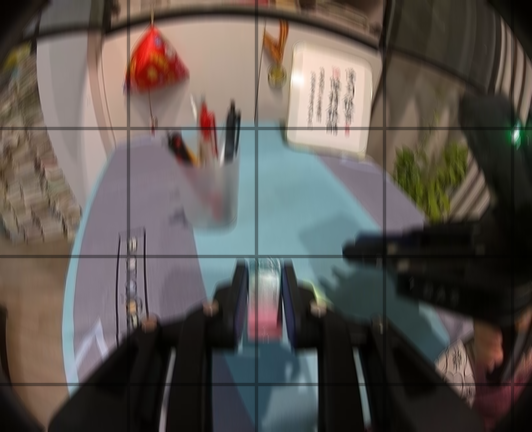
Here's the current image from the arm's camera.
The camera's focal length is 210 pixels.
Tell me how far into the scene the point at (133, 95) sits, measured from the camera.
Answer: 45.8 cm
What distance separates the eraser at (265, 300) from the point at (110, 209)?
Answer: 26.8 cm
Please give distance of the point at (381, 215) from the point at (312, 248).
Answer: 15.0 cm
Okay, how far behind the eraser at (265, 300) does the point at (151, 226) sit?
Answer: 12.0 cm
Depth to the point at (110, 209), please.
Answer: 23.6 cm
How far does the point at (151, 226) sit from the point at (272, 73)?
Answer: 60.9 cm
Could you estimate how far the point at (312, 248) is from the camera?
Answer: 23.7 cm
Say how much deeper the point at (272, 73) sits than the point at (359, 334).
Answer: 48.9 cm
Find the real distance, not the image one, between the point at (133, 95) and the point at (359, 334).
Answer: 74.5 cm
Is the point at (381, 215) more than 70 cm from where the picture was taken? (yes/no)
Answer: no
